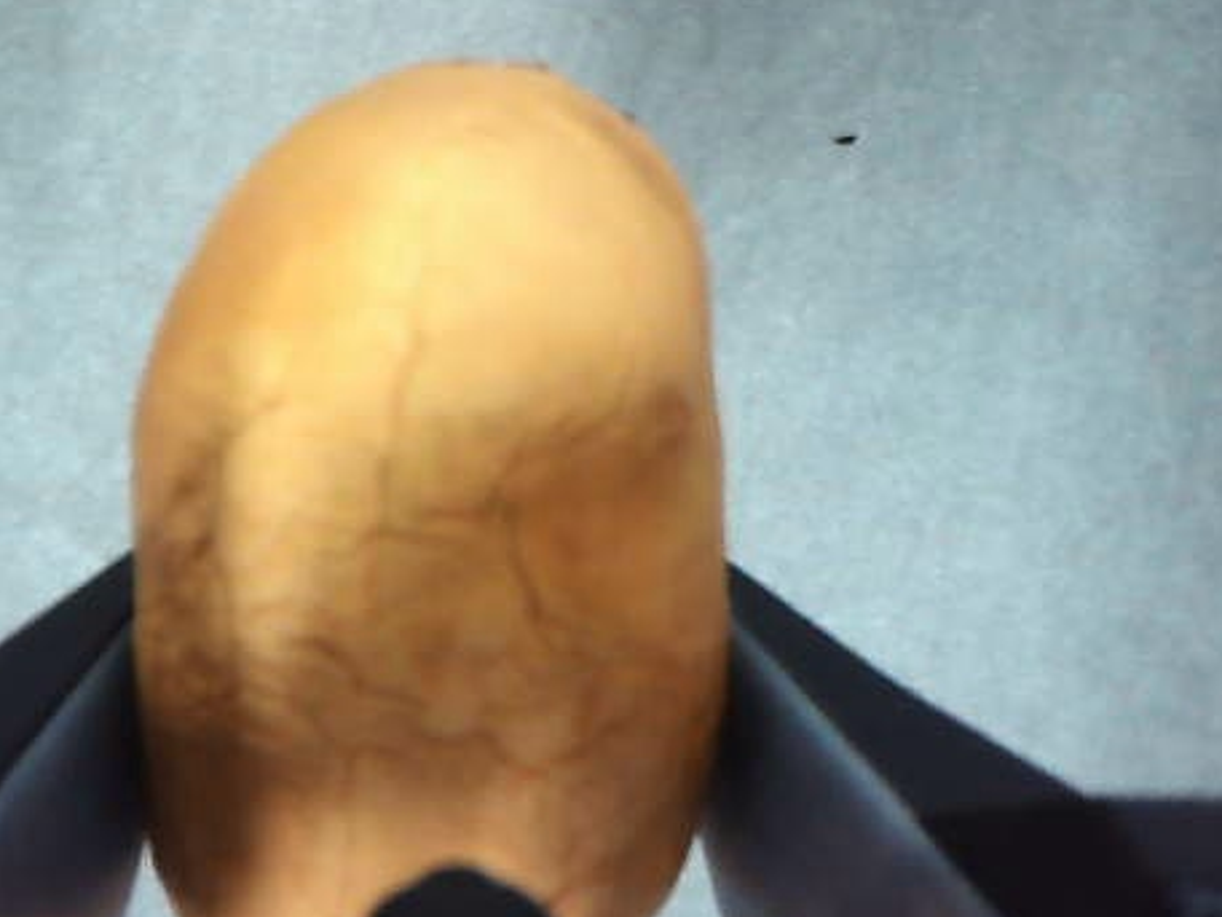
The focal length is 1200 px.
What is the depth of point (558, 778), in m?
0.086
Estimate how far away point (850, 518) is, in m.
0.307
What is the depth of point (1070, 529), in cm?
30.8
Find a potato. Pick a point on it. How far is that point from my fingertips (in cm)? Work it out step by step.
Where the fingertips would meet: pixel (440, 559), depth ≈ 13.4 cm
Potato: pixel (435, 609), depth ≈ 8.3 cm
Ahead = object depth - fingertip depth = 8.3 - 13.4 = -5.1 cm
Right of the fingertips ≈ 0.0 cm
Down from the fingertips ≈ -0.6 cm
Distance = √(ahead² + right² + down²) = √((-5.1)² + 0.0² + (-0.6)²) = 5.1 cm
